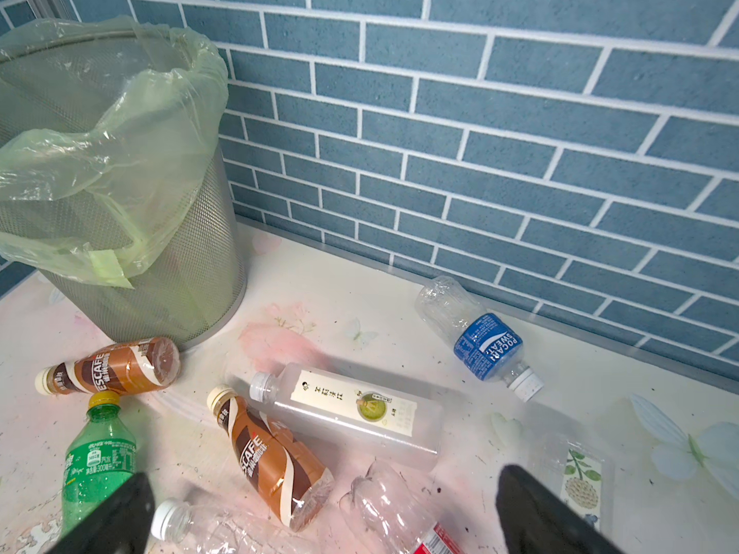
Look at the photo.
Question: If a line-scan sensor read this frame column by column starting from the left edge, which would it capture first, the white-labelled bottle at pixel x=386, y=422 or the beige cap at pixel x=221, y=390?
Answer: The beige cap.

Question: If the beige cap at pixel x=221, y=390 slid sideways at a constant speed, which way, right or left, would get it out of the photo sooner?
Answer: Left.

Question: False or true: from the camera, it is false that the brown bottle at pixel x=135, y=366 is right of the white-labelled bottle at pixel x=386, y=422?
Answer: True.

